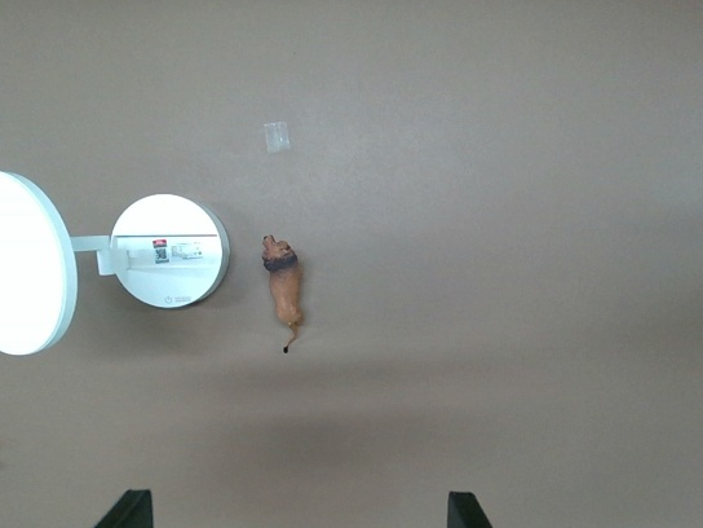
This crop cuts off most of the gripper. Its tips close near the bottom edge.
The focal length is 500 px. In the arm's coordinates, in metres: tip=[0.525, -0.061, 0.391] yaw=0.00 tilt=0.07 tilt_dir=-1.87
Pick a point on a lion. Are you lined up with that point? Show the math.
Lion: pixel (287, 291)
Where the gripper would land: (331, 314)
Error right in the picture ≈ -0.043 m
Error up in the picture ≈ 0.031 m
Picture right, in the arm's axes = (cos(yaw), sin(yaw)) = (cos(0.00), sin(0.00)) = (1.000, 0.000)
Picture up, in the arm's axes = (-sin(yaw), cos(yaw)) = (0.000, 1.000)
Move = error right × picture right + error up × picture up = -0.043 × (1.000, 0.000) + 0.031 × (0.000, 1.000) = (-0.043, 0.031) m
Target = tip + move = (0.525, -0.061) + (-0.043, 0.031) = (0.482, -0.030) m
Distance to move = √((-0.043)² + 0.031²) = 0.053 m
Lined up (within 0.02 m)? 0.053 ≥ 0.02, so no
